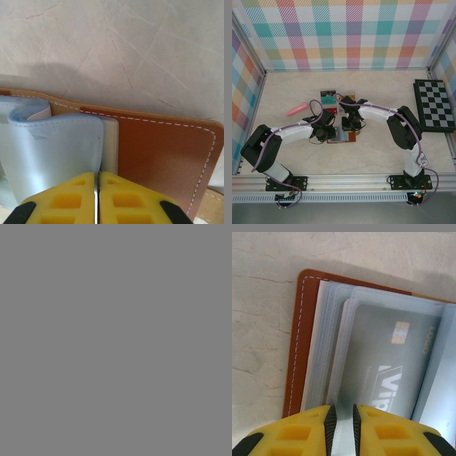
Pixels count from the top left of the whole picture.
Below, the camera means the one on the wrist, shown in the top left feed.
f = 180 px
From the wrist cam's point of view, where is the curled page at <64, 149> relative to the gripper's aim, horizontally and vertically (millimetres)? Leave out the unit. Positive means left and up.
[+16, +18]

